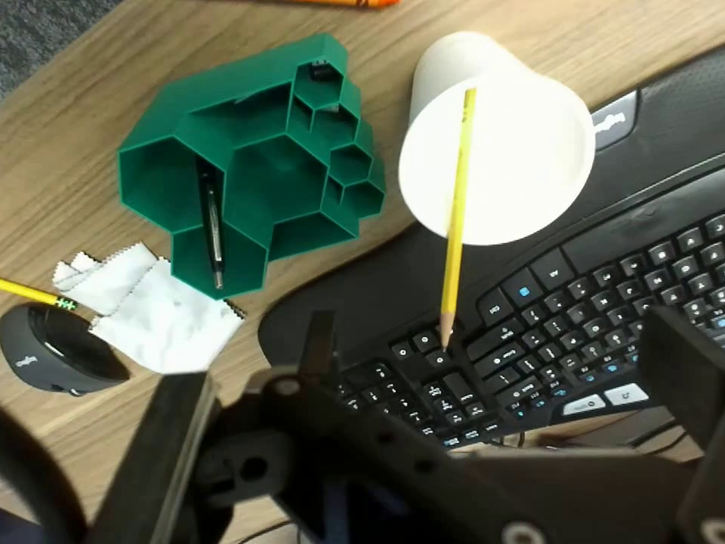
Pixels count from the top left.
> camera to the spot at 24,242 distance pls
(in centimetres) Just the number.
41.0
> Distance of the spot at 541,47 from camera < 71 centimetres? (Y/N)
Y.
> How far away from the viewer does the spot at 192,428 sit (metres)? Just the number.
0.102
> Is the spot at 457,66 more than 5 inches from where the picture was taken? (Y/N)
Y.
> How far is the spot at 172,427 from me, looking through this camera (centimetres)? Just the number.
10.3
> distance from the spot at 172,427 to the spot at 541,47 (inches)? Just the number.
11.7
